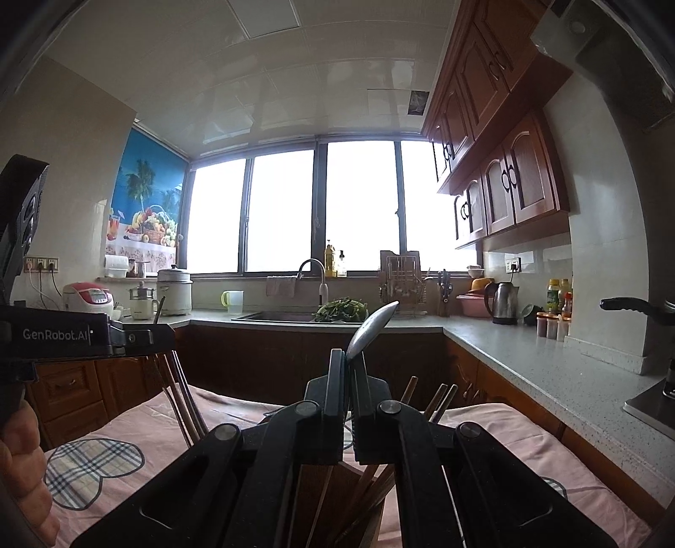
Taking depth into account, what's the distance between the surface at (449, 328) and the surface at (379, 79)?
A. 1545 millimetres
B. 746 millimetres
A
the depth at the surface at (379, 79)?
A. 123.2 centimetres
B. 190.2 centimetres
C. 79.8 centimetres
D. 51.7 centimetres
A
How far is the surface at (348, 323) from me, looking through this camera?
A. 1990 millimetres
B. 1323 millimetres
B
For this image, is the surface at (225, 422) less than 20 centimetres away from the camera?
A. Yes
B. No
B
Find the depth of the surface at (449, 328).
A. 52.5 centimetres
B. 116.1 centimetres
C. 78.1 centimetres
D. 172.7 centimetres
B
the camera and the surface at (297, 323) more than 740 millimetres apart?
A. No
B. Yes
B
